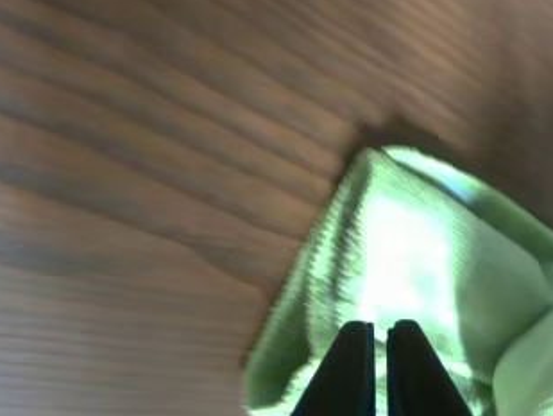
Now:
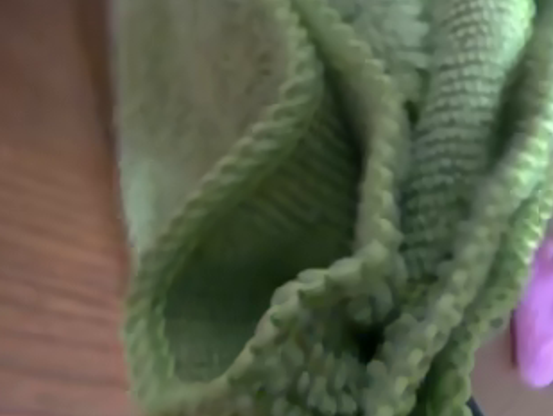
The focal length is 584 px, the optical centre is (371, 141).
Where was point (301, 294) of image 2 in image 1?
moved
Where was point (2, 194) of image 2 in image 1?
[407, 9]
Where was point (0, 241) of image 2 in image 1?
[406, 48]
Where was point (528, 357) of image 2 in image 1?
out of view
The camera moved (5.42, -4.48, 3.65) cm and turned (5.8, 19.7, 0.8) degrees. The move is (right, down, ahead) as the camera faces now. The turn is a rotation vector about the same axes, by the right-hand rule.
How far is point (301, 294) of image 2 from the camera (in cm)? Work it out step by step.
Same point in image 1: it moved, so can't triangulate
Estimated depth ≈ 6.7 cm
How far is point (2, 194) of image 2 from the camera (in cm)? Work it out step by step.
Same point in image 1: (407, 9)
Lens distortion: small
Without the rotation = (407, 9) rotated by (-5.8, -19.7, -0.8) degrees = (201, 68)
Disparity in x = 201 − 2 = 199 px
Pixels from centre = 201 − 371 = -170 px
Depth = (focal length × move right − pixels from centre × move ahead) ÷ disparity = (584 × 5.42 − (-170) × 3.65) ÷ 199 = (3165.28 − (-620.5)) ÷ 199 = 3785.78 ÷ 199 = 19.0 cm
